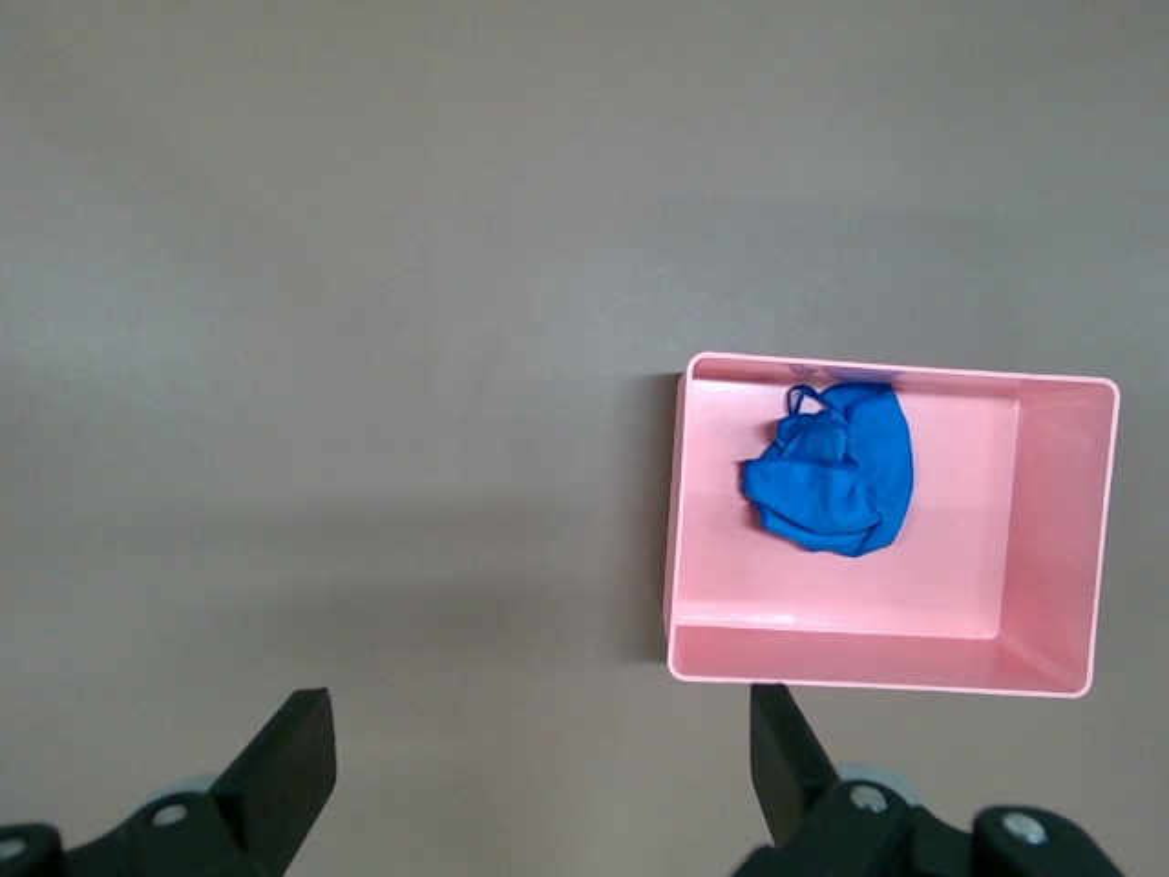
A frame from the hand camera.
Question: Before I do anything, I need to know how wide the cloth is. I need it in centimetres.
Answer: 14.4 cm.

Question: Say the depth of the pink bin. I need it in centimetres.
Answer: 63.0 cm.

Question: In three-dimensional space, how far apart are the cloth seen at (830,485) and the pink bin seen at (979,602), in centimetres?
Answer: 19.9 cm.

